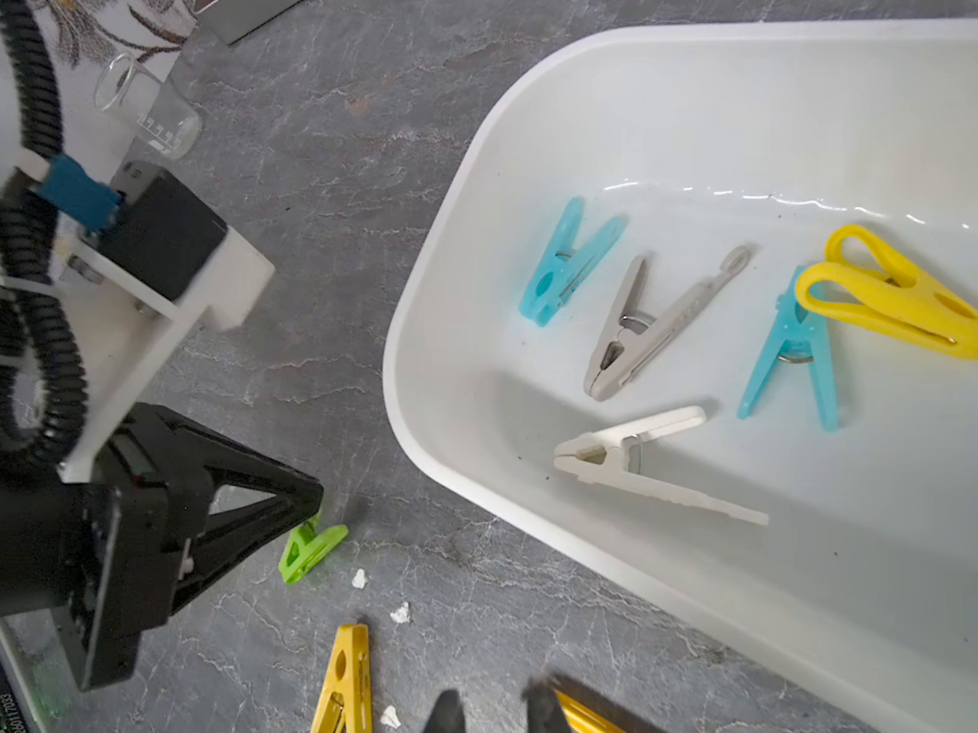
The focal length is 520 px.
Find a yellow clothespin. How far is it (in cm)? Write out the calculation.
Location: (906, 304)
Edges: (826, 261), (957, 357)
Size in pixels = √((957 − 826)² + (357 − 261)²) = 162 px
Actual size ≈ 4.9 cm
Depth = focal length × actual size ÷ size in pixels = 520 × 4.9 ÷ 162 = 15.7 cm
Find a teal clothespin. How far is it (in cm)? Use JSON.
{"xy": [568, 263], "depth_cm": 22.8}
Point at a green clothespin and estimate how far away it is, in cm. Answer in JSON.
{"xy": [307, 545], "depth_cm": 25.9}
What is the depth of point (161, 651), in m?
0.31
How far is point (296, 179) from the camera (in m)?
0.36
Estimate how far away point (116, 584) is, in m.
0.16
